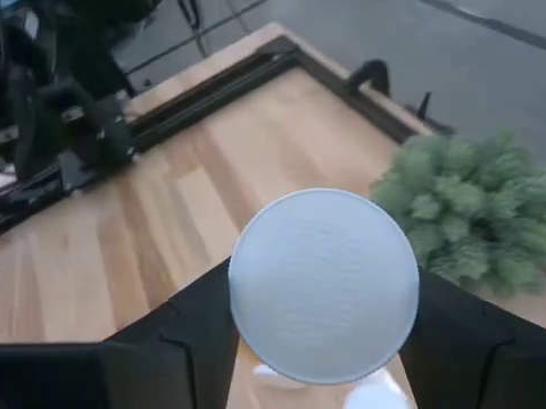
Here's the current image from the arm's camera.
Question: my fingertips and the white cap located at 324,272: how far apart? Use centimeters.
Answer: My estimate: 2.6 centimeters.

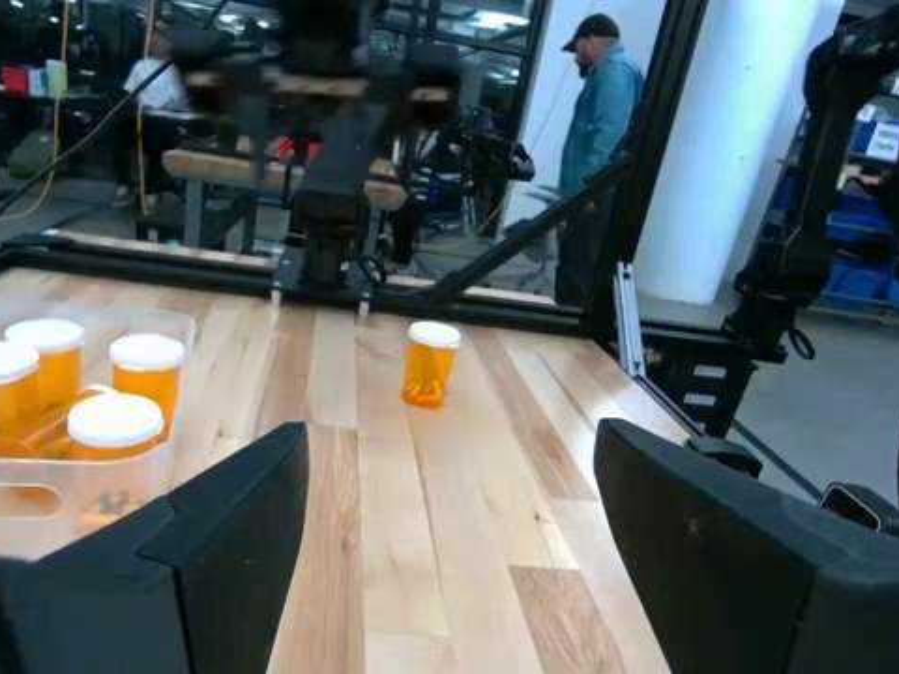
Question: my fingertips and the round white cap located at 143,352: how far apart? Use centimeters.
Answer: My estimate: 28.1 centimeters.

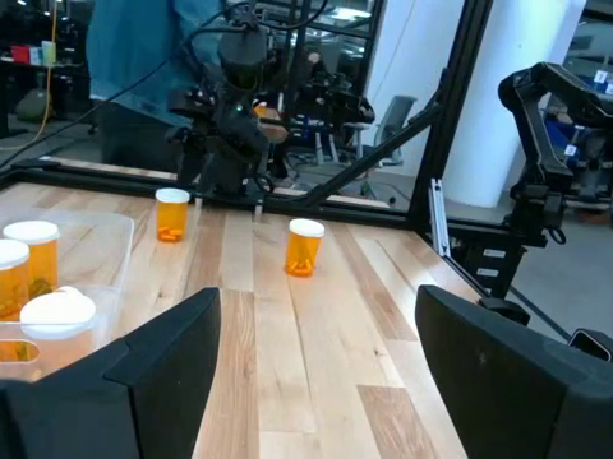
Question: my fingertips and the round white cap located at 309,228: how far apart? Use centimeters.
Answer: My estimate: 43.2 centimeters.

